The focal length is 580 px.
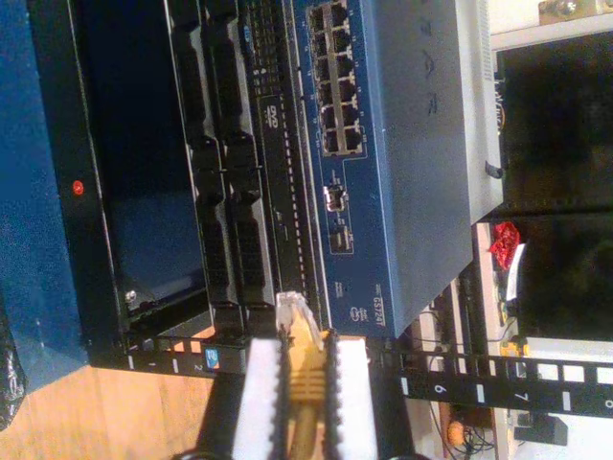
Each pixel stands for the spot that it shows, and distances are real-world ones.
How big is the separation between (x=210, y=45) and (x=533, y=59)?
236.0 cm

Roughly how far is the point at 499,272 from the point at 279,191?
2195 millimetres

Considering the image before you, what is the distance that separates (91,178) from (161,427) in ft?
4.013

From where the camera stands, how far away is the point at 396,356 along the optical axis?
0.358 meters

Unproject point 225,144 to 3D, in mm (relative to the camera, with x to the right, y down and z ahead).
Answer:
(-57, -54, 377)

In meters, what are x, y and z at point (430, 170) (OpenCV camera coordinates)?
(0.086, -0.043, 0.432)

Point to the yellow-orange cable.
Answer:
(306,369)

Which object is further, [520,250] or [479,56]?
[520,250]

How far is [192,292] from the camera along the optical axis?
56.6cm

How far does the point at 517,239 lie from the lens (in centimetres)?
234.7

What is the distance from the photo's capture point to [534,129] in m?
2.500

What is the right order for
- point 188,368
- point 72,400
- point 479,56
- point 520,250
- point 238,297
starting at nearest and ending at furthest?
point 238,297 → point 188,368 → point 479,56 → point 72,400 → point 520,250

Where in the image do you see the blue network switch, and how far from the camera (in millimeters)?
(393,145), 363 millimeters

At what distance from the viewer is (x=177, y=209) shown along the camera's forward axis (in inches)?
21.57

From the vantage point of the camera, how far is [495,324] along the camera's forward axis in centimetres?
238.9

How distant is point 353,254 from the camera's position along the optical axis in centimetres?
36.1

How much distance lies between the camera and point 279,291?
0.377 metres

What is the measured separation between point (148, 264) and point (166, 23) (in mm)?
215

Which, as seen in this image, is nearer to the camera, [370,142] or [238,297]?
[370,142]
